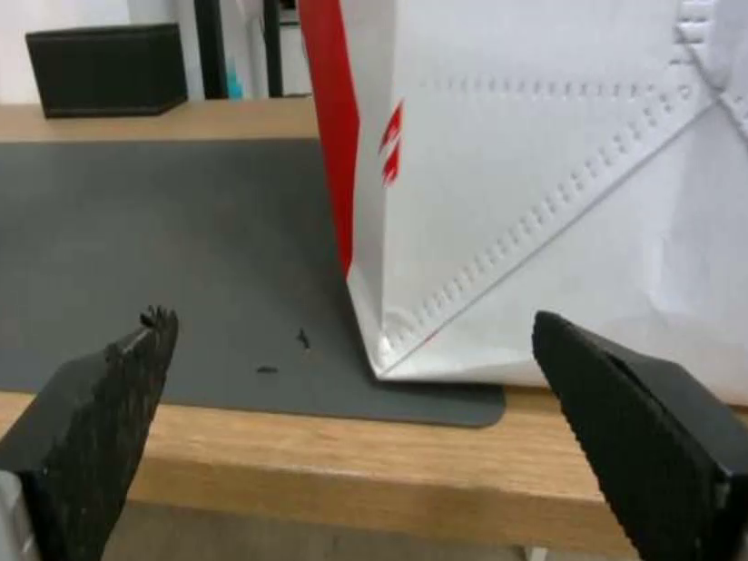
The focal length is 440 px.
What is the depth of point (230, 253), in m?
0.320
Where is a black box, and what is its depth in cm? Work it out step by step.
Pixel: (94, 71)
Opposite edges: (35, 75), (183, 68)
Size in pixels = sqrt((183 - 35)**2 + (75 - 68)**2) = 148 px
Physical size ~ 22.7 cm
Distance from the camera = focal length * physical size / size in pixels = 440 * 22.7 / 148 = 67.5 cm
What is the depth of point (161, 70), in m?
0.693
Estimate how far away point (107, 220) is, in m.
0.375
